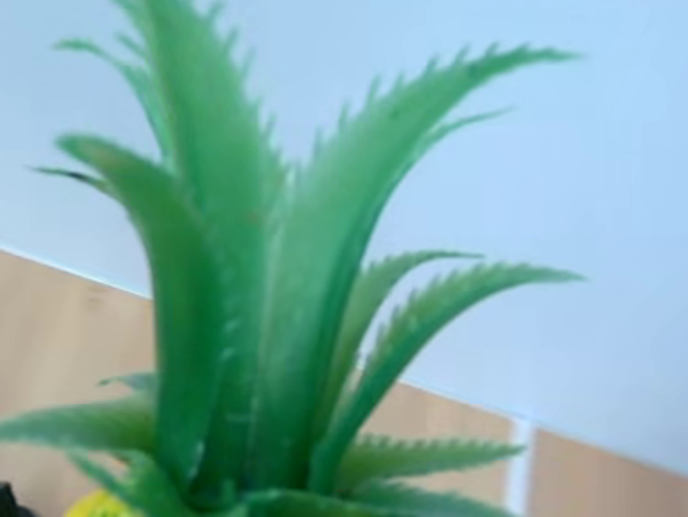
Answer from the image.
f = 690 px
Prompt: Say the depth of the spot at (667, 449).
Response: Roughly 0.418 metres.

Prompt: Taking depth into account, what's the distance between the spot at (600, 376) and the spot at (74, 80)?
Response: Roughly 0.292 metres.

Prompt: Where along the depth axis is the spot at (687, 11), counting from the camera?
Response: Roughly 0.203 metres.

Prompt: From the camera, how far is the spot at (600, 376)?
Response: Roughly 0.369 metres.

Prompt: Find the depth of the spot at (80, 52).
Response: Roughly 0.259 metres.

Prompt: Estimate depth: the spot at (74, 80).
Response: Roughly 0.273 metres.

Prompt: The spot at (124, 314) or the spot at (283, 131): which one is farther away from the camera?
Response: The spot at (124, 314).

